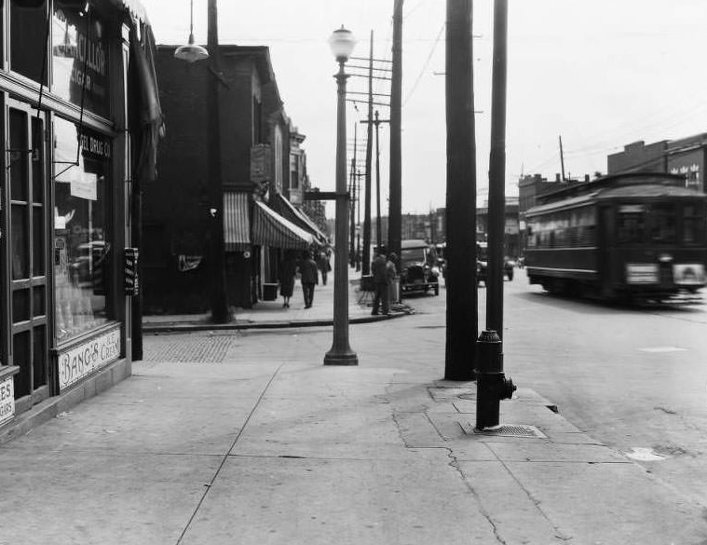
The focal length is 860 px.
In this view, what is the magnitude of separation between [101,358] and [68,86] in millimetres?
3030

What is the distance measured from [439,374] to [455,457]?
586 centimetres

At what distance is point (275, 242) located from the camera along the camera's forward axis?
25.6 m

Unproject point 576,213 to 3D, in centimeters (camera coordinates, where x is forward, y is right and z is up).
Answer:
(2765, 706, 186)

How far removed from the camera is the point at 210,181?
68.7 ft

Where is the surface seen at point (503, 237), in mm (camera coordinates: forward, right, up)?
(10987, 1896, 446)

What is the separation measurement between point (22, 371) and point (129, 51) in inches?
185

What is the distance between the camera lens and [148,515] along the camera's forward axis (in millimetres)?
4953

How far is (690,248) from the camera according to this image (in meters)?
24.4

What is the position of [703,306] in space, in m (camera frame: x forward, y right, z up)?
(25.50, 10.21, -0.98)

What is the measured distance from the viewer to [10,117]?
23.9ft

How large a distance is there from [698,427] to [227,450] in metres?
4.97

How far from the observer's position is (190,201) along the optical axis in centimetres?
2480

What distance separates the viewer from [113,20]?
10.1 m

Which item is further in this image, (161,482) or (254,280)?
(254,280)

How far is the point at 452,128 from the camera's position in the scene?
11184mm

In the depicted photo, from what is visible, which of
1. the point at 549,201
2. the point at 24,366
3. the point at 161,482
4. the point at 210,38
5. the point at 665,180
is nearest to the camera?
the point at 161,482

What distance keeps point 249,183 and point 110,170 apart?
1522 cm

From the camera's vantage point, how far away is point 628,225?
24630 mm

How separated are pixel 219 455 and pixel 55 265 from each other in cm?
293

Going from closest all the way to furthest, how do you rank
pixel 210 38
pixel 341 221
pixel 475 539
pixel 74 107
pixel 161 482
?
pixel 475 539, pixel 161 482, pixel 74 107, pixel 341 221, pixel 210 38

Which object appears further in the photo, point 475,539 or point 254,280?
point 254,280

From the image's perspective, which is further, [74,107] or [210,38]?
[210,38]
